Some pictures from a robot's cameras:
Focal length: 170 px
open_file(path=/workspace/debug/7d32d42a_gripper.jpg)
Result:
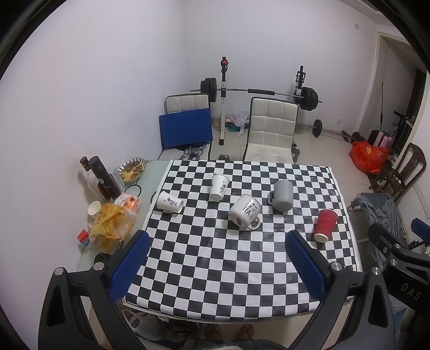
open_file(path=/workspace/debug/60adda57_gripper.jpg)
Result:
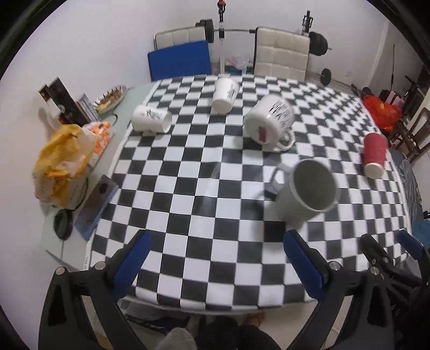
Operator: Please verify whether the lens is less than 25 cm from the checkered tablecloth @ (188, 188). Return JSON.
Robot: {"result": false}
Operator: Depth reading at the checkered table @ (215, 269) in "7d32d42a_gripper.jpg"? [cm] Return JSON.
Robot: {"result_cm": 49.7}
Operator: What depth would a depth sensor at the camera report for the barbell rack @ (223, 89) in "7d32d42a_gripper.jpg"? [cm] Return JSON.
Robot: {"result_cm": 185.6}
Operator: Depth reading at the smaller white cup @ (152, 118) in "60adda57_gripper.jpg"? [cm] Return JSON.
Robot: {"result_cm": 36.1}
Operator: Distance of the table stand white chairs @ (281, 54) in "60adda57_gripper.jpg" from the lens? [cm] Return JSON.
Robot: {"result_cm": 86.0}
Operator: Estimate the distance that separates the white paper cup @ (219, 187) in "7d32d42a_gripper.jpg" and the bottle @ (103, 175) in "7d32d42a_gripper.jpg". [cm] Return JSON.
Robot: {"result_cm": 47.4}
